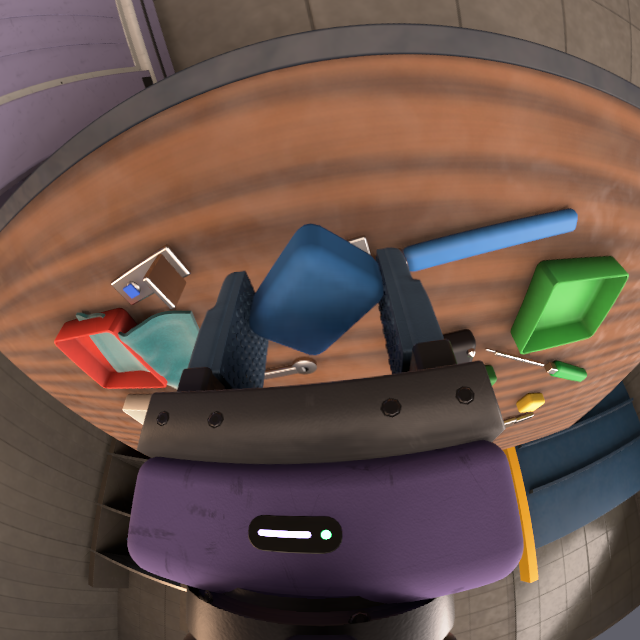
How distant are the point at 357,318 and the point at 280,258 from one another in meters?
0.037

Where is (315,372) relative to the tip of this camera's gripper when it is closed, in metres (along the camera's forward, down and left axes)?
(0.208, 0.076, 0.004)

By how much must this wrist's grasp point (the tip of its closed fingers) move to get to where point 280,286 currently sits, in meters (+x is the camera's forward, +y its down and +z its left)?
(-0.033, 0.002, 0.012)

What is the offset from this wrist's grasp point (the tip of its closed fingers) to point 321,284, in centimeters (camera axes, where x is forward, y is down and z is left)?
(-3.7, 0.2, -0.2)

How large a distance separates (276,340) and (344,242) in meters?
0.048

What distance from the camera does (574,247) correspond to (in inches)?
7.70

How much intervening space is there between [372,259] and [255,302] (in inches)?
1.95

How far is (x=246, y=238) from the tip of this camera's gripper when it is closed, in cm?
10.0

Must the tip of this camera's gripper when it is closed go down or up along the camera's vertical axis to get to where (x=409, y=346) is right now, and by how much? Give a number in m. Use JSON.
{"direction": "down", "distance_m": 0.021}

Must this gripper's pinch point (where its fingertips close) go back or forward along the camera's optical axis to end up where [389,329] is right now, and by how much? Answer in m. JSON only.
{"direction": "back", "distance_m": 0.030}

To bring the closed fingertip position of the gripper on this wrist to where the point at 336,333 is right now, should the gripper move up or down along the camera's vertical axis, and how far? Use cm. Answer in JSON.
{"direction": "down", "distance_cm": 1.9}

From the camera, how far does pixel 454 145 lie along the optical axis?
5.77 inches

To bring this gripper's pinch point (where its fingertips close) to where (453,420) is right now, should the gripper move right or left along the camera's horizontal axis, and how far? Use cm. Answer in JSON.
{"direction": "right", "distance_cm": 3.1}

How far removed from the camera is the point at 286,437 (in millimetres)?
61

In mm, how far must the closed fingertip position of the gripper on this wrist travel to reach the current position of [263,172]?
95

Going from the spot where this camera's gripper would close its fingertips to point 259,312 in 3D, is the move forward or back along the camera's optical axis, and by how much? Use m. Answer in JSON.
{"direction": "back", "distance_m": 0.023}

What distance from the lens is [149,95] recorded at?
0.112 metres

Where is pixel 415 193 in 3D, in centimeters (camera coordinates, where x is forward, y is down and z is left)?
(17.5, -8.7, -6.5)

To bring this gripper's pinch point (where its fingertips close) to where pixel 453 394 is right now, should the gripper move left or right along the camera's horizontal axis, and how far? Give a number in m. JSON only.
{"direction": "right", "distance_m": 0.032}

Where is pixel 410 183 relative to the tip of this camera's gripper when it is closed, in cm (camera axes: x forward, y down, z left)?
(3.9, -7.8, -6.2)
